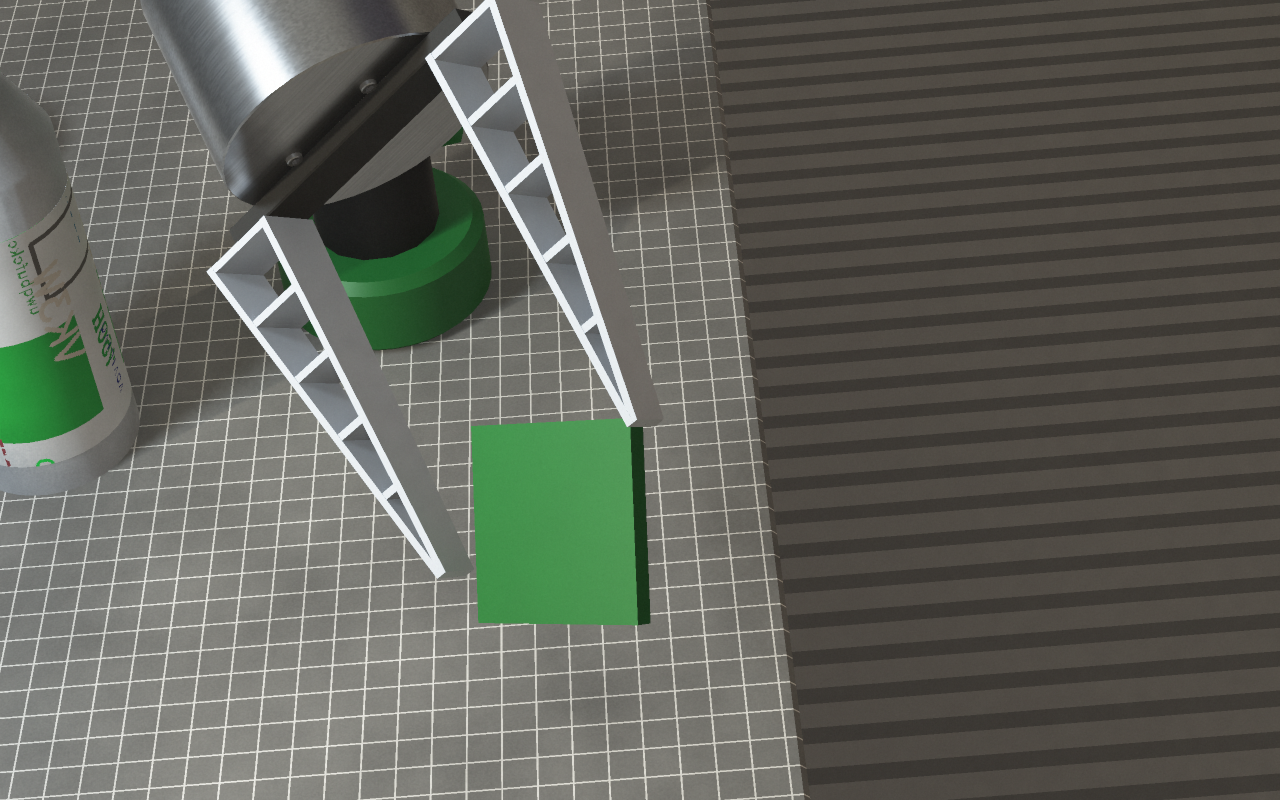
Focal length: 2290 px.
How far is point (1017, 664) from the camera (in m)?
1.792
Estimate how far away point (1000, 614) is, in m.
1.830
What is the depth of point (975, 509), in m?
1.915
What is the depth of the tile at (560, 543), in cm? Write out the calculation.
Physical size ≈ 5.3 cm
Opposite edges: (556, 422), (564, 623)
Size in the image = sqrt((564 - 556)^2 + (623 - 422)^2) = 201 px
Distance from the camera = focal length * physical size / size in the image = 2290 * 5.3 / 201 = 60.4 cm
